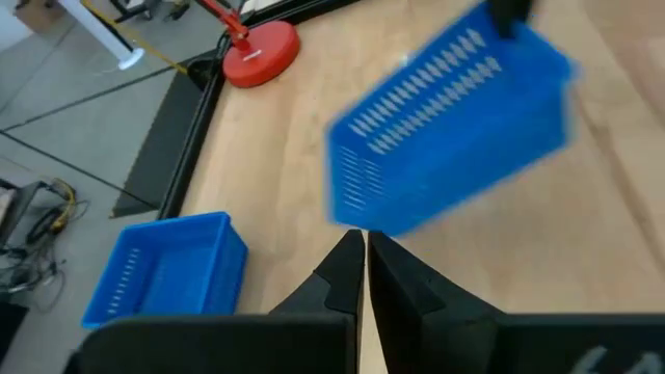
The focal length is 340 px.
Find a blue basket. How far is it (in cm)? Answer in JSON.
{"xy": [171, 275], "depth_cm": 39.6}
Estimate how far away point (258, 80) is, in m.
0.553
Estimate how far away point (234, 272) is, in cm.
35.0
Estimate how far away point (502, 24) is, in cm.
19.6
